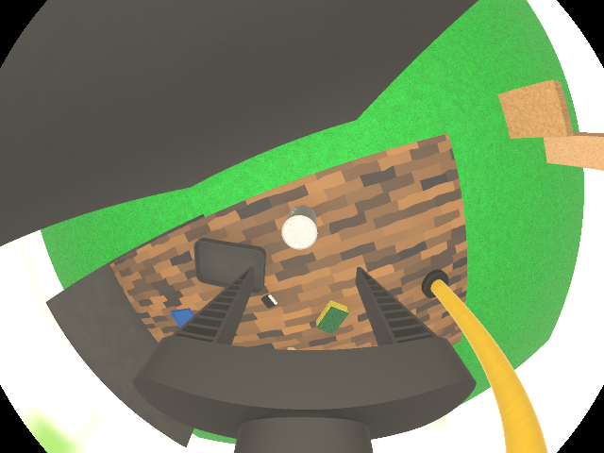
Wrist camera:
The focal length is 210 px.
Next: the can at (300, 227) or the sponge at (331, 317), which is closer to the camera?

can

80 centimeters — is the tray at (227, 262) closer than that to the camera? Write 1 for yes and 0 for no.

1

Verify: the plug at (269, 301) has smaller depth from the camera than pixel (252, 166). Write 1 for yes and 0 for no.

1

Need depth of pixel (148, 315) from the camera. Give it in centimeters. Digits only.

63.4

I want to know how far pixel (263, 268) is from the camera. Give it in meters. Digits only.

0.519

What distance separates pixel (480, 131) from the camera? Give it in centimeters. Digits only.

115.3

